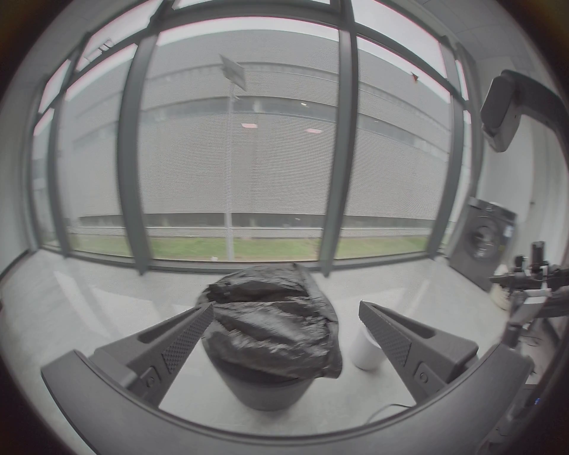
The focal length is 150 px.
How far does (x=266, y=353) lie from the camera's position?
0.632 feet

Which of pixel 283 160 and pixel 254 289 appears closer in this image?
pixel 254 289

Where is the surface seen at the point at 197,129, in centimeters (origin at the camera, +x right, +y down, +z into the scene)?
(-54.5, -61.3, 76.4)

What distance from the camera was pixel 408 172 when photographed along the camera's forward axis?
42.77 inches

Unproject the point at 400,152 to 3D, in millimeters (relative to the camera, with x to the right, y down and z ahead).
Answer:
(941, -622, 1003)

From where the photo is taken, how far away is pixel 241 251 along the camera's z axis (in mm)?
1107

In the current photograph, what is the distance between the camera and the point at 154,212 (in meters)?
0.880

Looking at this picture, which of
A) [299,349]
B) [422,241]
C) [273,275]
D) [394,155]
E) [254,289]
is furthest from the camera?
[422,241]

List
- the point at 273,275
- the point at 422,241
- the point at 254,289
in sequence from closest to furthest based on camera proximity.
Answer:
1. the point at 254,289
2. the point at 273,275
3. the point at 422,241

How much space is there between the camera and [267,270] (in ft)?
1.299

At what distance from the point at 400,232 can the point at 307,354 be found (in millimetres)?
1587

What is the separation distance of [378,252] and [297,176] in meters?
1.071

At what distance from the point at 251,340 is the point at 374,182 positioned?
1244 mm

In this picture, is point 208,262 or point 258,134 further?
point 208,262

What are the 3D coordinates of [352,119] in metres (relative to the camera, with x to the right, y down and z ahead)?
(0.407, -0.669, 0.774)

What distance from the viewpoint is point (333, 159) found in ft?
3.165

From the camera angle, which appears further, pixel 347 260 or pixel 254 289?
pixel 347 260

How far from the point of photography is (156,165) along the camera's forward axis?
781 mm

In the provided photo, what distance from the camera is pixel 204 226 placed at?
3.244 ft

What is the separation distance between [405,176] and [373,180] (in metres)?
0.388

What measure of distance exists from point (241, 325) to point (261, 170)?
2.897 ft

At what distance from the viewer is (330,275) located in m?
1.157

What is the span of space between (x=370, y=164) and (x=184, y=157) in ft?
4.196
